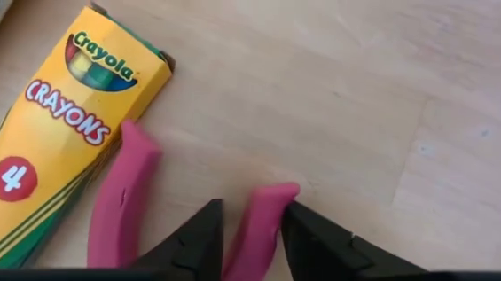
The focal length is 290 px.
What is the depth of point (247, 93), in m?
0.11
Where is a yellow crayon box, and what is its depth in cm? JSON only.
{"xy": [44, 133], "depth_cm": 9.8}
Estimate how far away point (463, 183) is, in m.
0.11
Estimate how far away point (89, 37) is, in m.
0.10
